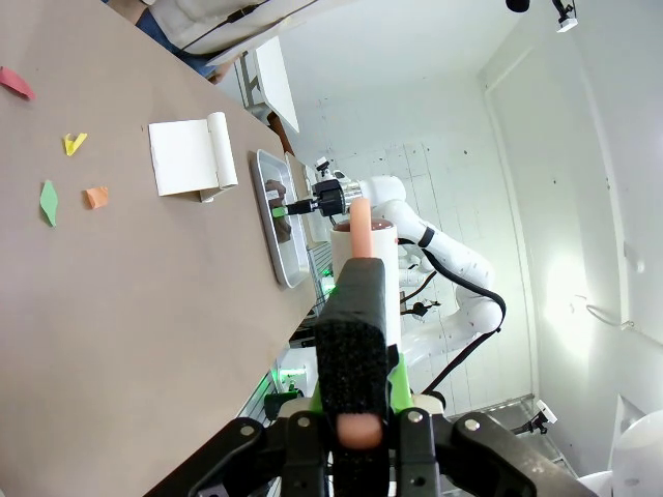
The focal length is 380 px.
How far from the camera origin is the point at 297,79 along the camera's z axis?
3.441m

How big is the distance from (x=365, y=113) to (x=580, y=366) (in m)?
3.280

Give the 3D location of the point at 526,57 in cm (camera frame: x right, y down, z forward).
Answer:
(159.6, -161.5, 251.0)

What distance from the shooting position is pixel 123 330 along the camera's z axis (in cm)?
33.4

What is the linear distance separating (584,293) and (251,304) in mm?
2769

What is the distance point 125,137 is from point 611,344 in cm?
292.9

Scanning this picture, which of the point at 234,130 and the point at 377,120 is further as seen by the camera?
the point at 377,120

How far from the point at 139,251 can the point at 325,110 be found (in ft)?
12.702

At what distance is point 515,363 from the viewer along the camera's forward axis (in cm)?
382.6

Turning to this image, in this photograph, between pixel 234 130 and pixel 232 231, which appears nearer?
pixel 232 231

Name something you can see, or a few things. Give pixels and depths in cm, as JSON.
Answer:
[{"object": "table", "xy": [105, 312], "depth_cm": 31.4}]

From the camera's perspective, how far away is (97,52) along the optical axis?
13.46 inches

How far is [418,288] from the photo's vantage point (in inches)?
90.65

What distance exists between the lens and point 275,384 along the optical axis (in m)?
1.075

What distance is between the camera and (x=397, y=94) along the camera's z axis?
3.797m

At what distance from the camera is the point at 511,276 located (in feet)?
12.319

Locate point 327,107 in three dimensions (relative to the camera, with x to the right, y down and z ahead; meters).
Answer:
(-0.046, -1.611, 3.918)

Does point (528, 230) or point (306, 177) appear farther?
point (528, 230)
